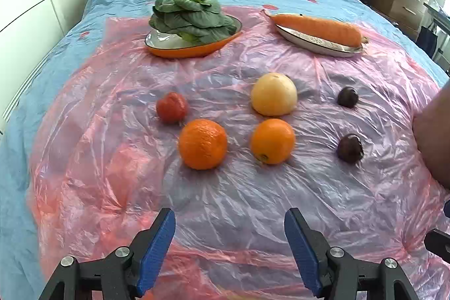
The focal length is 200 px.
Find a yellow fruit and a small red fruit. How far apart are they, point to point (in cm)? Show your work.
Yellow fruit: at (273, 94), depth ≈ 19.8 cm
Small red fruit: at (173, 108), depth ≈ 19.5 cm
Gap across the image ≈ 10.4 cm
Depth gap = 19.8 - 19.5 = 0.3 cm
Distance = √(gap across the image² + depth gap²) = √(10.4² + 0.3²) = 10.4 cm
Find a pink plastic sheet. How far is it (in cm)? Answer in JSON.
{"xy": [229, 299], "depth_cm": 12.3}
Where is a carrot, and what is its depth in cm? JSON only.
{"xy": [345, 33], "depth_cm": 27.9}
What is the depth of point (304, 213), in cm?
15.5
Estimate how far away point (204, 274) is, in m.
0.13
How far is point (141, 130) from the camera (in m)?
0.20
